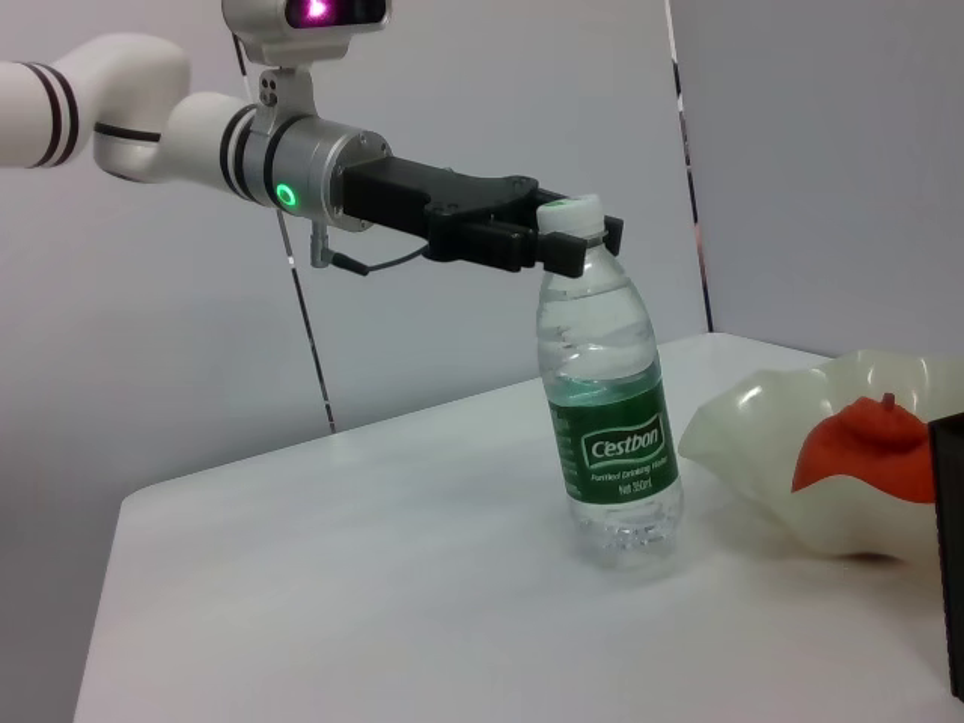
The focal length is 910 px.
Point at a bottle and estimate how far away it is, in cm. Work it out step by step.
Position in the image: (597, 339)
Edge pixels: (566, 199), (639, 564)
Apparent size = sqrt((639 - 566)**2 + (564 - 199)**2) = 372 px
Physical size ~ 19.5 cm
Depth = focal length * physical size / apparent size = 910 * 19.5 / 372 = 47.7 cm
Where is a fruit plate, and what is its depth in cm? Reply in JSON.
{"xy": [744, 436], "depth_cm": 55.8}
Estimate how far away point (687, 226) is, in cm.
93.8
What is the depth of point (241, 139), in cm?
50.5
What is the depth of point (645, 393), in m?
0.466
